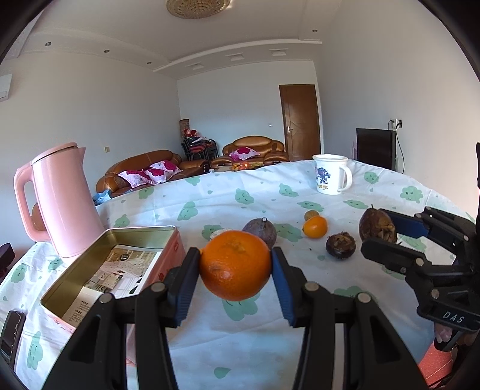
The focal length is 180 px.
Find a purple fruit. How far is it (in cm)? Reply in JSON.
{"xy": [261, 231], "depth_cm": 23.8}
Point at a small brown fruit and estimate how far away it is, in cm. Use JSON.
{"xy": [340, 246], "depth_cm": 20.7}
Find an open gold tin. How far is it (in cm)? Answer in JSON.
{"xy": [90, 270], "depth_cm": 21.0}
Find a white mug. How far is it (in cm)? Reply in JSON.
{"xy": [330, 176], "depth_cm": 41.3}
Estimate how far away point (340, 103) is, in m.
2.595
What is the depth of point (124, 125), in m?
2.573
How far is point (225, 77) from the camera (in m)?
3.739
